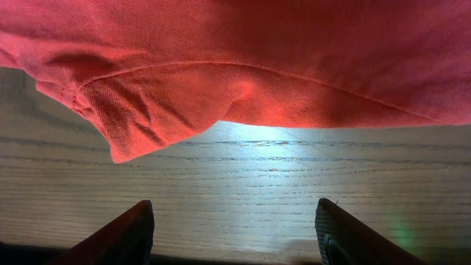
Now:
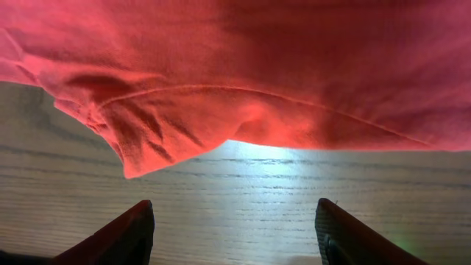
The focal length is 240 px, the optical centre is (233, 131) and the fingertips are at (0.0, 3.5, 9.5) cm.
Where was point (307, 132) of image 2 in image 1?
[302, 109]
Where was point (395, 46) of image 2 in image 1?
[395, 12]
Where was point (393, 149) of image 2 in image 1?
[392, 125]
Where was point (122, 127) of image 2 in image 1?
[106, 108]
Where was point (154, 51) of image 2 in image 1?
[137, 25]
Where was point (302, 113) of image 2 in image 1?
[295, 89]
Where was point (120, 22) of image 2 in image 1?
out of view
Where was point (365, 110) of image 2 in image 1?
[362, 83]
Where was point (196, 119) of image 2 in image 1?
[185, 98]
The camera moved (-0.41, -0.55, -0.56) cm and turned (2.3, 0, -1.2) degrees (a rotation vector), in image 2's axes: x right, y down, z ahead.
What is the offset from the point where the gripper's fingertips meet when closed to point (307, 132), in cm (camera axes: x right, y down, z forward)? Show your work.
Match in image 1: (302, 109)
Lens distortion: small
Without the rotation = (302, 109) rotated by (-2.3, 0, 1.2) degrees = (302, 120)
Disparity in y = 120 − 132 = -12 px
Pixels from centre = 120 − 131 = -11 px
Depth = (focal length × move down − pixels from centre × move ahead) ÷ disparity = (240 × (-0.55) − (-11) × (-0.56)) ÷ (-12) = (-132 − 6.16) ÷ (-12) = -138.16 ÷ (-12) = 11.5 cm
Right of the camera = (x − centre x) × depth ÷ focal length = (307 − 233) × 11.5 ÷ 240 = 3.5 cm
Down from the camera = (y − centre y) × depth ÷ focal length = (132 − 131) × 11.5 ÷ 240 = 0.0 cm
Offset = (right, down, depth) − fingertips = (3.5, 0.0, 11.5) − (0.0, 3.5, 9.5) = (3.5, -3.5, 2.0) cm
If I closed now, would that point be between the fingertips? no
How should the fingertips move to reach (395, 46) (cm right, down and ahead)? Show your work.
Match in image 1: (395, 12)
Lens distortion: small
Without the rotation = (395, 12) rotated by (-2.3, 0, 1.2) degrees = (394, 27)
Disparity in y = 27 − 46 = -19 px
Pixels from centre = 27 − 131 = -104 px
Depth = (focal length × move down − pixels from centre × move ahead) ÷ disparity = (240 × (-0.55) − (-104) × (-0.56)) ÷ (-19) = (-132 − 58.24) ÷ (-19) = -190.24 ÷ (-19) = 10.0 cm
Right of the camera ≈ 6.9 cm
Down from the camera ≈ -3.6 cm
Offset = (right, down, depth) − fingertips = (6.9, -3.6, 10.0) − (0.0, 3.5, 9.5) = (6.9, -7.1, 0.5) cm
If I closed now, would that point be between the fingertips? no
